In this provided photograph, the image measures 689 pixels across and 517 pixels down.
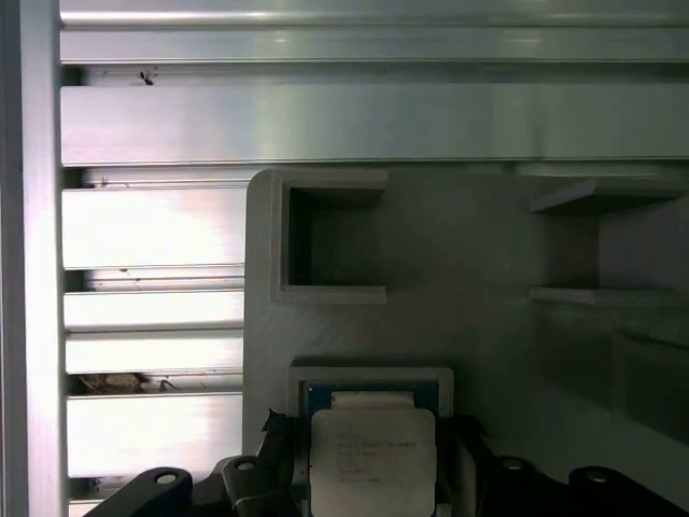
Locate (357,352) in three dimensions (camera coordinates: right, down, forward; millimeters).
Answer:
(6, 33, 160)

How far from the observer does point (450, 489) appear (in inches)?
5.50

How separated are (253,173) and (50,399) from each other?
0.117 metres

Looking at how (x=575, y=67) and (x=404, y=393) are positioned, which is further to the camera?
(x=575, y=67)

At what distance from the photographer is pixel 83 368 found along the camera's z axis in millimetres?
163

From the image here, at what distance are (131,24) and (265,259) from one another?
107 mm

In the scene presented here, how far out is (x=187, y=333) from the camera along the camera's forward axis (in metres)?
0.164

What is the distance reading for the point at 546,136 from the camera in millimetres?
169

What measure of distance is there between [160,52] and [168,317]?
103 millimetres

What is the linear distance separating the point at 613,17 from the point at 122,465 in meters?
0.264

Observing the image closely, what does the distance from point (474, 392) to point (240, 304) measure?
9.5 centimetres

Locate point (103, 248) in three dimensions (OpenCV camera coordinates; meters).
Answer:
(-0.092, -0.006, 0.163)

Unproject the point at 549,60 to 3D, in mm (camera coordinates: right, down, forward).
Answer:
(83, -82, 170)

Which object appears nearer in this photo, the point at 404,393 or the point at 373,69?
the point at 404,393

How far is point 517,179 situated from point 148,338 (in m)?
0.154

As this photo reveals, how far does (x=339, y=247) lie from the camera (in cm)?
16.0

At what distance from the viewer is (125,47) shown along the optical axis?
6.46 inches

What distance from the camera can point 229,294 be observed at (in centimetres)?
16.4

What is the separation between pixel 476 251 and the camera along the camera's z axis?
16.1 centimetres

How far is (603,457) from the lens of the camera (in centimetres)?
16.3
